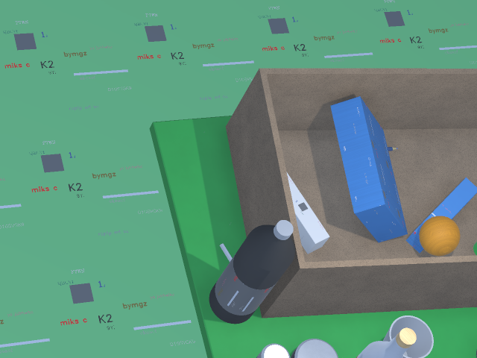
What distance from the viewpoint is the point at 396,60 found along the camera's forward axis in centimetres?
442.1

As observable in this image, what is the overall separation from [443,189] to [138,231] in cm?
95.3

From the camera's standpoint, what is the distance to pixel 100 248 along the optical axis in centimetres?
390.3

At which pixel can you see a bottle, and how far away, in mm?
(253, 272), 2817 mm

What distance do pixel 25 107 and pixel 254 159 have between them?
3.737 ft

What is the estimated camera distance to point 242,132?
309.3cm

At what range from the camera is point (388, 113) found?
127.11 inches

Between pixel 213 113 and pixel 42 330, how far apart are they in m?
0.759

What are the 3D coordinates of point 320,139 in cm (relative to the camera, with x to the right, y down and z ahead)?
(16.2, -7.8, 323.3)

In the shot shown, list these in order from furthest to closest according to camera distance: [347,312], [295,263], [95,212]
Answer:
[95,212] → [347,312] → [295,263]

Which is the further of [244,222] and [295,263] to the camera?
[244,222]

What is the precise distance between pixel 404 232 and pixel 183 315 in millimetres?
900

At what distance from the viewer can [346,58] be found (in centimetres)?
437.4

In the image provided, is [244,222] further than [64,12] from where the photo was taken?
No

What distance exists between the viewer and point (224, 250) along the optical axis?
3050 mm

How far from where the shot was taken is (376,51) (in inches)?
173.77

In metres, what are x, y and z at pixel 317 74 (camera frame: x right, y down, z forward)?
(0.145, -0.193, 3.033)

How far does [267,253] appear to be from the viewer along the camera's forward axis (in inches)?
109.36
